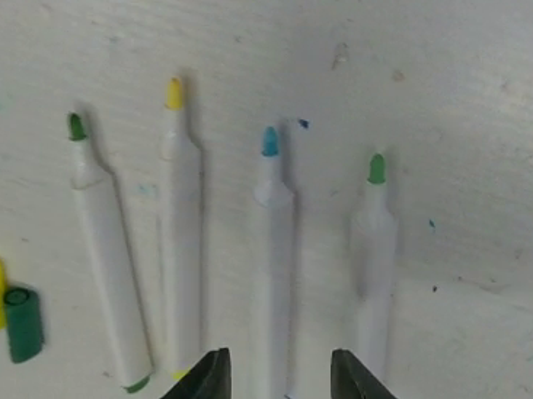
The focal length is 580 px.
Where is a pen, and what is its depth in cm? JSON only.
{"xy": [92, 184], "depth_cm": 16.8}
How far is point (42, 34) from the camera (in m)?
0.15
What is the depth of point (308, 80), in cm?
14.5
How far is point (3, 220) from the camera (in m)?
0.19
